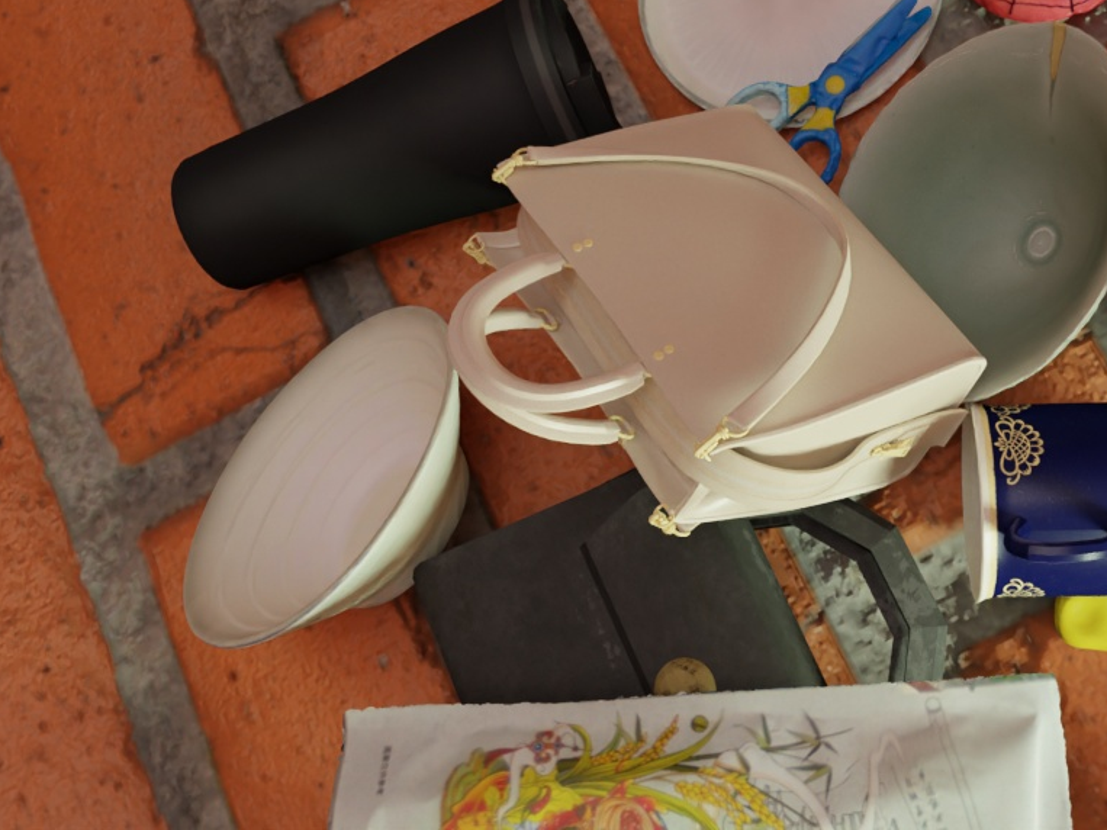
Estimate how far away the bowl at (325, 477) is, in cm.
61.5
